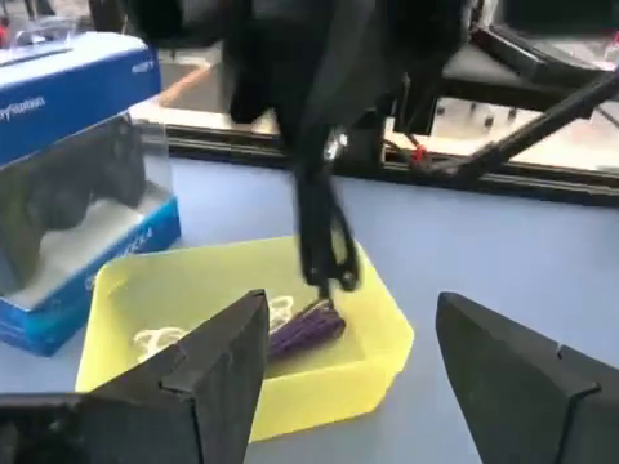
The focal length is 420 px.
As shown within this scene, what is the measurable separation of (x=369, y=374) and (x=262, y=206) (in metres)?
0.318

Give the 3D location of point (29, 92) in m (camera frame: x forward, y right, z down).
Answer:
(0.268, -0.179, -0.089)

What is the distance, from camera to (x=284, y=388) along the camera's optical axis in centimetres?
24.6

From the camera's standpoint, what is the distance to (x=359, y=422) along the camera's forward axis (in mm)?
301

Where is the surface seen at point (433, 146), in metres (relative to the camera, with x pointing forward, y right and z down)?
(0.658, 0.197, -0.136)

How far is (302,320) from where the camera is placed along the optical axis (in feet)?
1.105

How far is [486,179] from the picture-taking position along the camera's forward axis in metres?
0.616

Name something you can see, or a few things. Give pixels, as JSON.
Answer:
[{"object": "dark purple cable", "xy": [311, 329]}, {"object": "bin", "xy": [381, 352]}, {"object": "black cable", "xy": [324, 239]}, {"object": "white cable", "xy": [164, 338]}]

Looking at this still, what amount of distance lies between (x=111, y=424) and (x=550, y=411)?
0.062m

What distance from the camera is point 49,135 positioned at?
289mm

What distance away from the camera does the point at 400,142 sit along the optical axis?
2.127ft

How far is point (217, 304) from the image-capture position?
1.192 ft

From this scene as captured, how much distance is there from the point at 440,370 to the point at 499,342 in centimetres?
29.6

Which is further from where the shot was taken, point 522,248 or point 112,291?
point 522,248

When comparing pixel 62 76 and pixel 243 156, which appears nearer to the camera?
pixel 62 76

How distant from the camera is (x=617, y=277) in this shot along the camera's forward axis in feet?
1.571

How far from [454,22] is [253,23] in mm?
57
